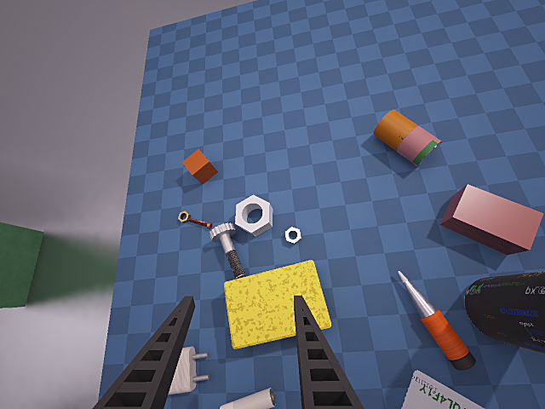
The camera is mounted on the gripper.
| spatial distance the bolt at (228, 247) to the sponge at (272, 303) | 3.0 inches |
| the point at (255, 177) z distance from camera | 12.3 inches |
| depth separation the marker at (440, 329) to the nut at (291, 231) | 2.6 inches |
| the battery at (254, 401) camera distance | 8.7 inches |
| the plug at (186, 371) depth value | 9.4 inches |
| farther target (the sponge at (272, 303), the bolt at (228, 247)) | The bolt |
